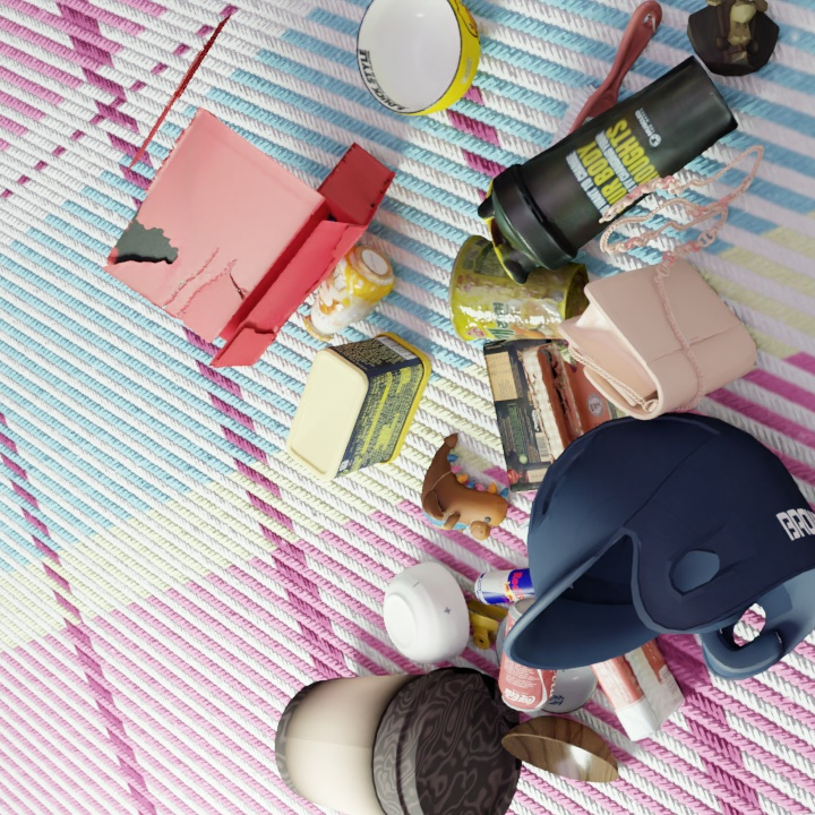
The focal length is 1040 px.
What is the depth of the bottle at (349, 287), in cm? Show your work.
Edge pixels: (384, 255), (310, 334)
Real size ≈ 11.1 cm
Size in pixels = √((384 - 310)² + (334 - 255)²) = 108 px
Distance from the camera = focal length × real size / size in pixels = 1040 × 11.1 / 108 = 106.9 cm
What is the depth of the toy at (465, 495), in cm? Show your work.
Edge pixels: (436, 451), (504, 520)
Real size ≈ 9.8 cm
Size in pixels = √((504 - 436)² + (520 - 451)²) = 97 px
Distance from the camera = focal length × real size / size in pixels = 1040 × 9.8 / 97 = 105.1 cm
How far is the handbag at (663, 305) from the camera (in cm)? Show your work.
Edge pixels: (658, 179), (657, 416)
Real size ≈ 18.3 cm
Size in pixels = √((658 - 657)² + (416 - 179)²) = 237 px
Distance from the camera = focal length × real size / size in pixels = 1040 × 18.3 / 237 = 80.3 cm
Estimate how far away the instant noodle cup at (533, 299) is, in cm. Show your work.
Edge pixels: (449, 281), (589, 281)
Real size ≈ 12.7 cm
Size in pixels = 589 - 449 = 140 px
Distance from the camera = focal length × real size / size in pixels = 1040 × 12.7 / 140 = 94.3 cm
